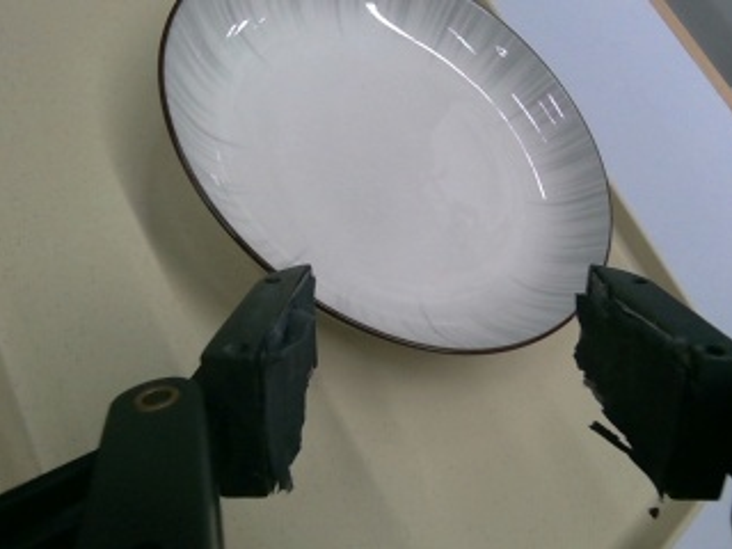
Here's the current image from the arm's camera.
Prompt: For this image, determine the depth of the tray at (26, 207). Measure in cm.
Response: About 15.2 centimetres

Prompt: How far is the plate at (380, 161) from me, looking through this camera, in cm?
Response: About 20.6 centimetres

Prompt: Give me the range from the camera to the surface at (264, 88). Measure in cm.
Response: About 19.4 centimetres

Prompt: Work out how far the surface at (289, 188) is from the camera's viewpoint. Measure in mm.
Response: About 182 millimetres

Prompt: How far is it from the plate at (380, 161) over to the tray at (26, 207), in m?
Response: About 0.121 metres

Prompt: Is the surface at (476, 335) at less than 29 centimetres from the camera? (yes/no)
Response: Yes

